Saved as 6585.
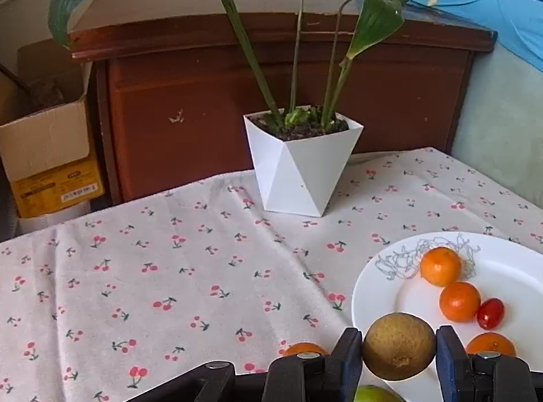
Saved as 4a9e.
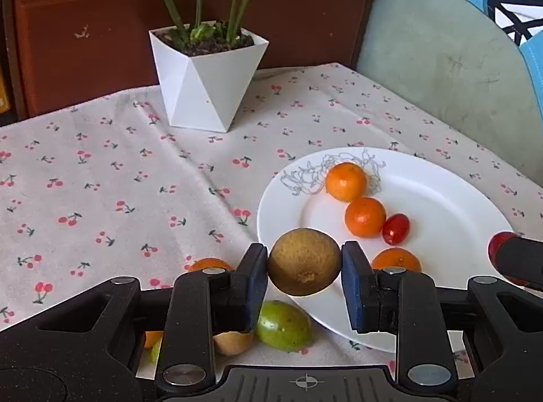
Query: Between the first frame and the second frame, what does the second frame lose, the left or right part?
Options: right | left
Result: left
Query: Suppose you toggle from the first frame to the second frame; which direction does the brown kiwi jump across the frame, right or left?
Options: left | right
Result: left
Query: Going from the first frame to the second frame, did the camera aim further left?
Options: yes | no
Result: no
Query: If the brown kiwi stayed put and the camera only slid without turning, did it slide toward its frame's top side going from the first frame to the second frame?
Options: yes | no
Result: no
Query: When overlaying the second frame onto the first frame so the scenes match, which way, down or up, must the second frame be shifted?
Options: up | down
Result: down
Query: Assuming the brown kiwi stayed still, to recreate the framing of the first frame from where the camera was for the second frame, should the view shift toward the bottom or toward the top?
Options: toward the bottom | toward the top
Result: toward the top
